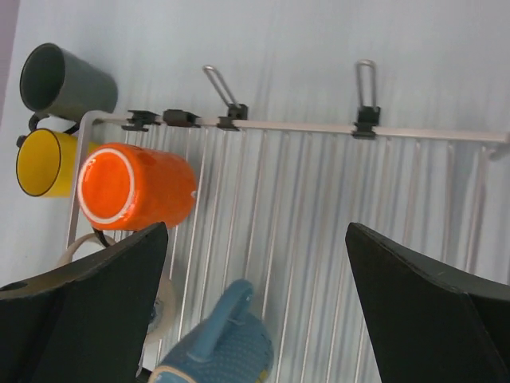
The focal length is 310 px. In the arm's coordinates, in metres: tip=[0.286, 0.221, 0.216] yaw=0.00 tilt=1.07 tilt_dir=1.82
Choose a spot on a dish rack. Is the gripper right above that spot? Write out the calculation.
Dish rack: at (284, 187)
Spot straight below the gripper: (335, 230)
Error right in the picture ≈ -0.054 m
Error up in the picture ≈ 0.049 m
Picture right, in the arm's axes = (cos(yaw), sin(yaw)) = (cos(0.00), sin(0.00)) = (1.000, 0.000)
Picture up, in the arm's axes = (-sin(yaw), cos(yaw)) = (0.000, 1.000)
Move = error right * picture right + error up * picture up = -0.054 * (1.000, 0.000) + 0.049 * (0.000, 1.000) = (-0.054, 0.049) m
Target = tip + move = (0.286, 0.221) + (-0.054, 0.049) = (0.232, 0.270) m
Length of the move = sqrt((-0.054)^2 + 0.049^2) = 0.073 m
Lined up (within 0.02 m)? 0.073 >= 0.02, so no
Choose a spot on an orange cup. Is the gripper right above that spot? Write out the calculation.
Orange cup: at (133, 187)
Spot straight below the gripper: (335, 230)
Error right in the picture ≈ -0.148 m
Error up in the picture ≈ 0.038 m
Picture right, in the arm's axes = (cos(yaw), sin(yaw)) = (cos(0.00), sin(0.00)) = (1.000, 0.000)
Picture up, in the arm's axes = (-sin(yaw), cos(yaw)) = (0.000, 1.000)
Move = error right * picture right + error up * picture up = -0.148 * (1.000, 0.000) + 0.038 * (0.000, 1.000) = (-0.148, 0.038) m
Target = tip + move = (0.286, 0.221) + (-0.148, 0.038) = (0.138, 0.259) m
Length of the move = sqrt((-0.148)^2 + 0.038^2) = 0.153 m
Lined up (within 0.02 m)? 0.153 >= 0.02, so no
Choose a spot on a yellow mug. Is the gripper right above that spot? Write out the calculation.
Yellow mug: at (45, 163)
Spot straight below the gripper: (335, 230)
Error right in the picture ≈ -0.358 m
Error up in the picture ≈ 0.092 m
Picture right, in the arm's axes = (cos(yaw), sin(yaw)) = (cos(0.00), sin(0.00)) = (1.000, 0.000)
Picture up, in the arm's axes = (-sin(yaw), cos(yaw)) = (0.000, 1.000)
Move = error right * picture right + error up * picture up = -0.358 * (1.000, 0.000) + 0.092 * (0.000, 1.000) = (-0.358, 0.092) m
Target = tip + move = (0.286, 0.221) + (-0.358, 0.092) = (-0.072, 0.313) m
Length of the move = sqrt((-0.358)^2 + 0.092^2) = 0.370 m
Lined up (within 0.02 m)? 0.370 >= 0.02, so no
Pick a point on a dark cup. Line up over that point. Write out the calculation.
Dark cup: at (52, 69)
Spot straight below the gripper: (335, 230)
Error right in the picture ≈ -0.366 m
Error up in the picture ≈ 0.227 m
Picture right, in the arm's axes = (cos(yaw), sin(yaw)) = (cos(0.00), sin(0.00)) = (1.000, 0.000)
Picture up, in the arm's axes = (-sin(yaw), cos(yaw)) = (0.000, 1.000)
Move = error right * picture right + error up * picture up = -0.366 * (1.000, 0.000) + 0.227 * (0.000, 1.000) = (-0.366, 0.227) m
Target = tip + move = (0.286, 0.221) + (-0.366, 0.227) = (-0.080, 0.448) m
Length of the move = sqrt((-0.366)^2 + 0.227^2) = 0.431 m
Lined up before the move (within 0.02 m)? 0.431 >= 0.02, so no
